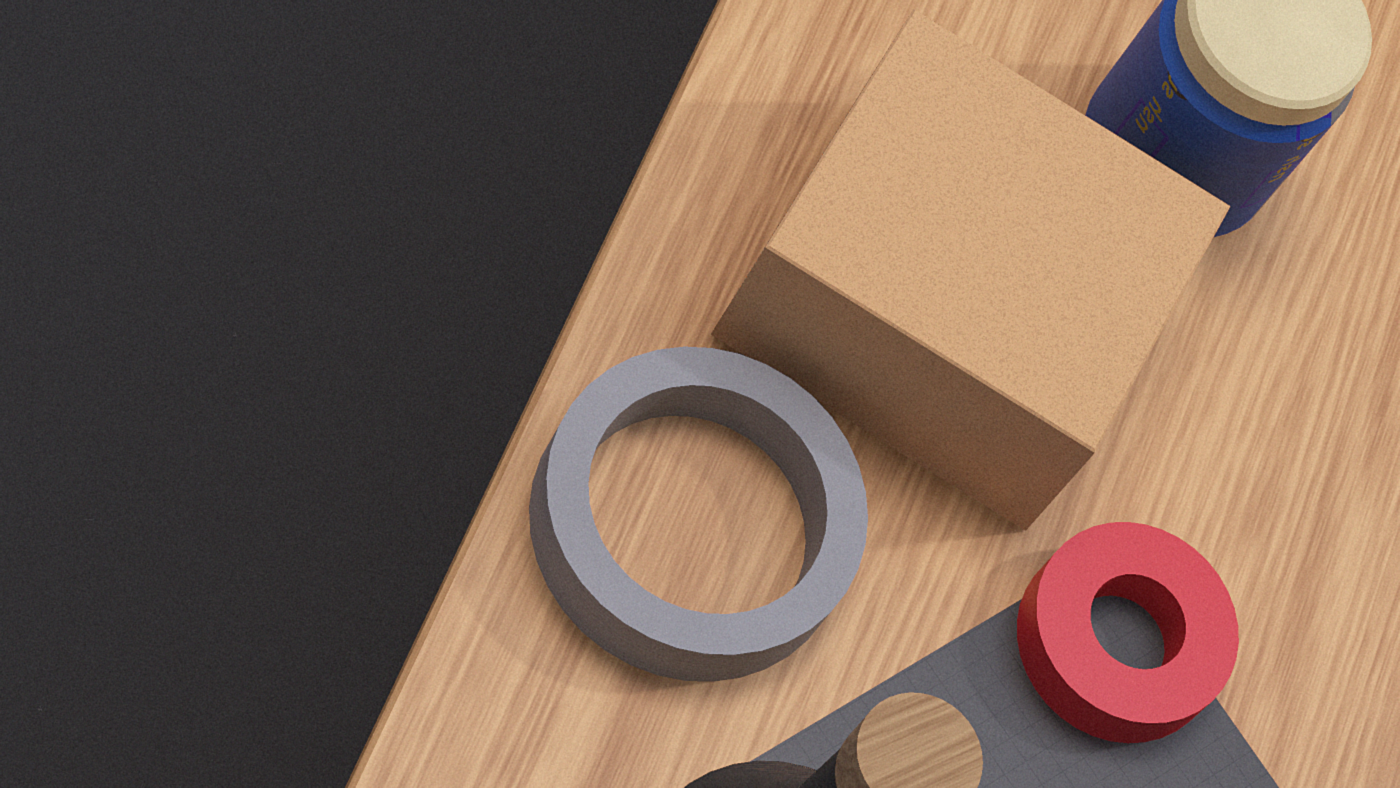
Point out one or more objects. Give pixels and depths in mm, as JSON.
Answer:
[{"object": "jar", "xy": [1235, 90], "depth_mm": 1274}, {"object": "box", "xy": [973, 272], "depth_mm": 1254}]

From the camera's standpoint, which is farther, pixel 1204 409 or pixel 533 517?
pixel 1204 409

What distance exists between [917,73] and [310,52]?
0.887 meters

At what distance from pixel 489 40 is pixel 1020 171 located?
91.0cm

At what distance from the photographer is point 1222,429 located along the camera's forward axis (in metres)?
1.332

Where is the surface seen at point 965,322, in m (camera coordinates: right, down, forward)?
(0.082, -0.022, 1.246)

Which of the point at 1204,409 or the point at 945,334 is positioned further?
the point at 1204,409

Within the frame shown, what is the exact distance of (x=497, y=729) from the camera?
1.222 m

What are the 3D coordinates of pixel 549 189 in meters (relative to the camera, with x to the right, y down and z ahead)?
(-0.079, -0.107, 2.124)

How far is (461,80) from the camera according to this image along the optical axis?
2137 millimetres

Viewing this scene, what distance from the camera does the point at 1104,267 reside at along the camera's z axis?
1.267 m

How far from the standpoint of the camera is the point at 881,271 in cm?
124.6

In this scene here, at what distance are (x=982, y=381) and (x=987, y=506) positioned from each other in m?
0.069

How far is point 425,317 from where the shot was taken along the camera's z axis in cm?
207.4

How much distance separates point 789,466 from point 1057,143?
0.133 meters

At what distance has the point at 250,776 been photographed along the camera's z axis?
194.9cm

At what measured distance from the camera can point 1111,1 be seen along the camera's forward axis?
139.0 centimetres
